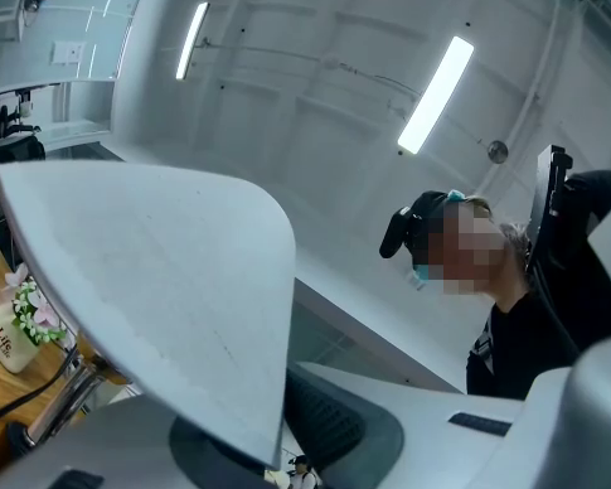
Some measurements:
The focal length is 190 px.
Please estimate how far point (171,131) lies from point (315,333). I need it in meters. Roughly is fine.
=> About 4.5 m, straight-line.
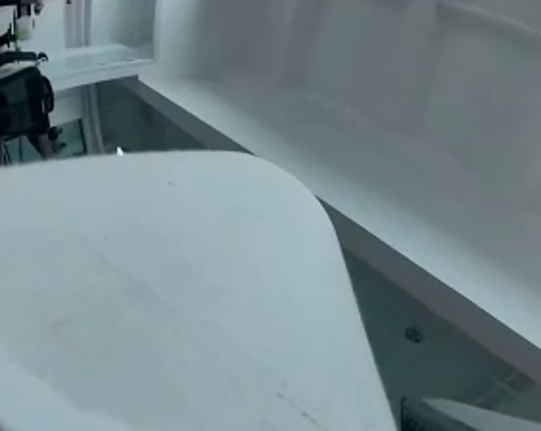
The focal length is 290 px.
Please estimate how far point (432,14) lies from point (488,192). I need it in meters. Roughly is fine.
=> About 1.7 m, straight-line.
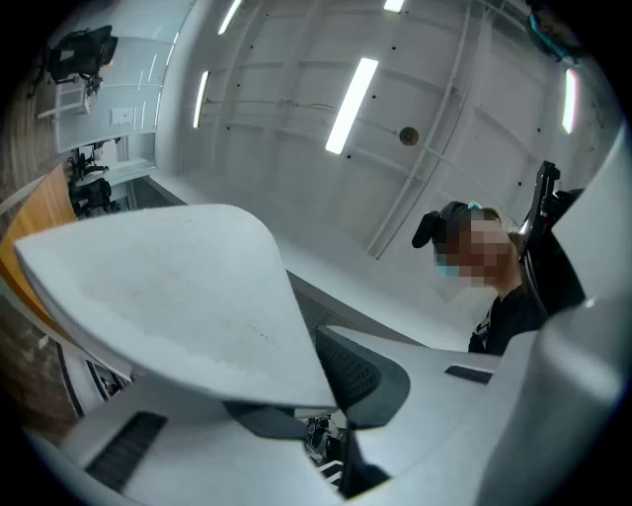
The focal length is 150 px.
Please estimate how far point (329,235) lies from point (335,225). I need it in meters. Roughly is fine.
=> About 0.3 m, straight-line.
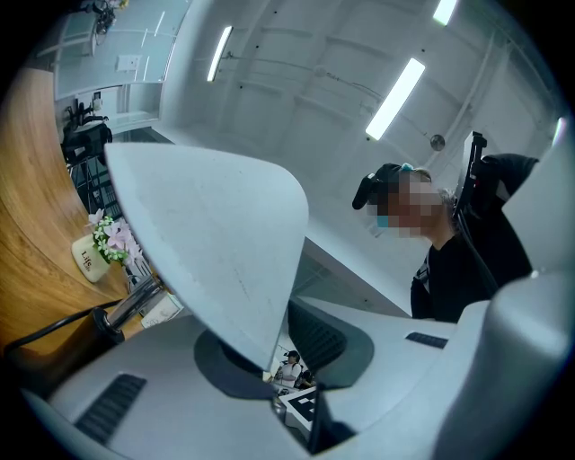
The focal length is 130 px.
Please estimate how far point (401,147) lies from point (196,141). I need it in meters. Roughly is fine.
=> About 3.6 m, straight-line.
